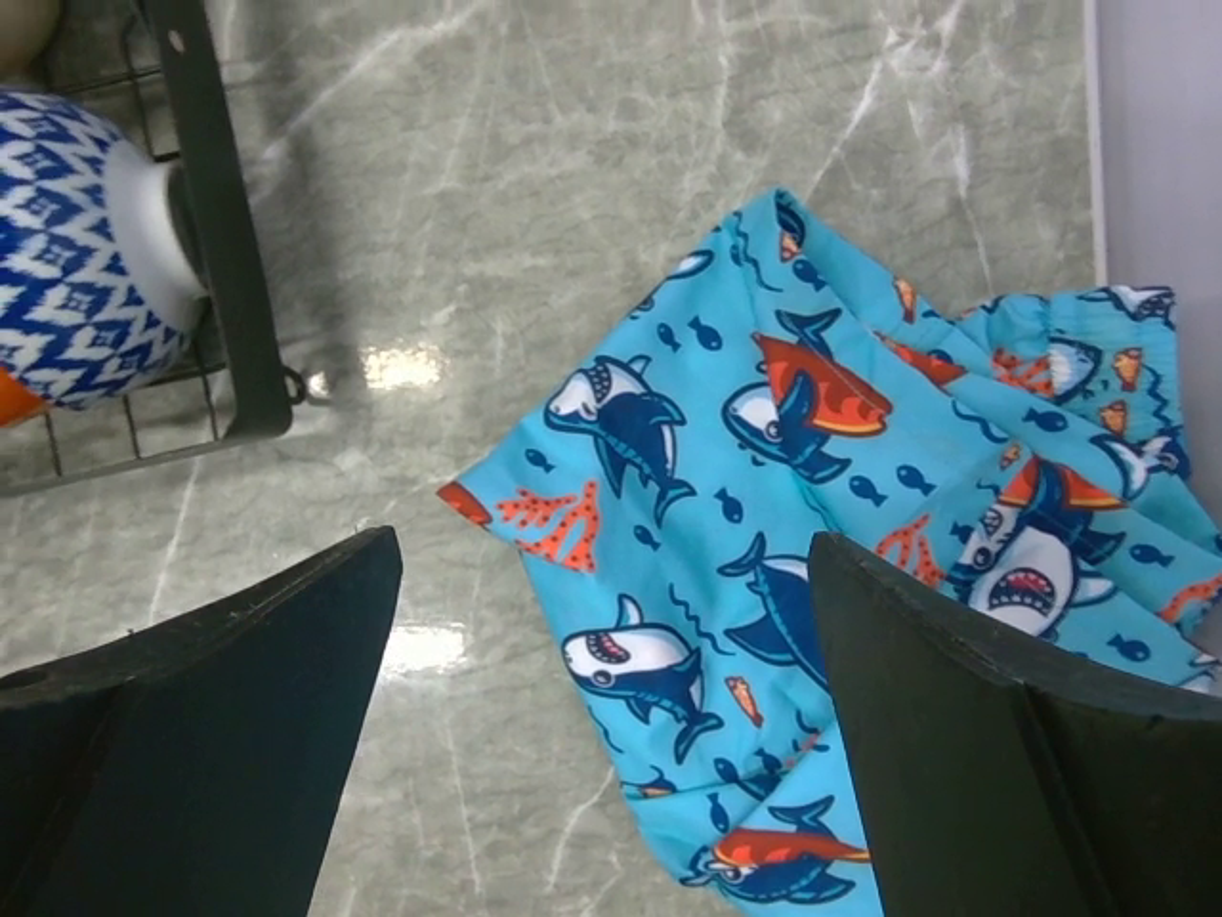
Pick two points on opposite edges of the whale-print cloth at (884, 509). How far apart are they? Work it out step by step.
Actual size ~ 27.7 cm
Edge pixels: (590, 711), (1173, 312)
Apparent size = sqrt((1173 - 590)**2 + (711 - 312)**2) = 706 px
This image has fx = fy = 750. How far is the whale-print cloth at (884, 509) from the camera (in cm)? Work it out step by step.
Distance = focal length * actual size / apparent size = 750 * 27.7 / 706 = 29.4 cm
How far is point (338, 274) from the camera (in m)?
0.341
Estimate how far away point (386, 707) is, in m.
0.353
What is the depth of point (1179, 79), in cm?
31.8
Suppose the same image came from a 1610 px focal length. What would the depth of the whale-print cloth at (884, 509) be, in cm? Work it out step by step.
Distance = focal length * actual size / apparent size = 1610 * 27.7 / 706 = 63.2 cm
